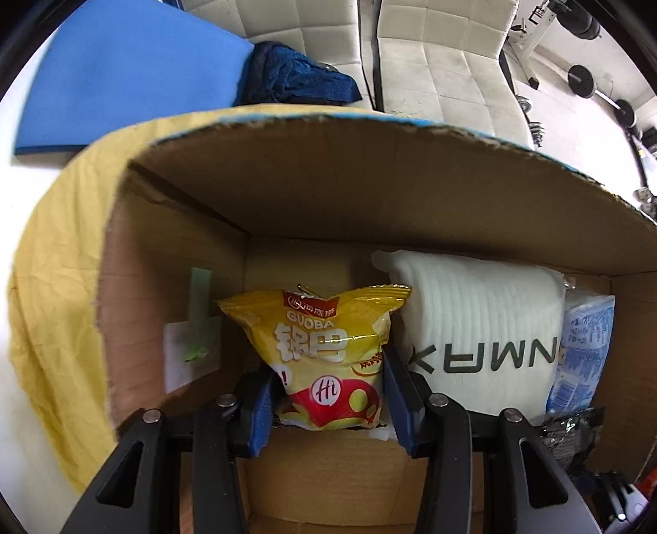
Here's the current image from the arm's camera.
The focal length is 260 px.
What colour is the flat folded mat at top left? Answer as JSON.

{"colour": "blue"}

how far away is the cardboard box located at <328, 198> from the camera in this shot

3.5 inches.

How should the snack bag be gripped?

Gently, to avoid crushing the contents

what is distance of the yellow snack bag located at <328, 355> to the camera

3.7 inches.

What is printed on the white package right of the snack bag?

Large dark capital letters

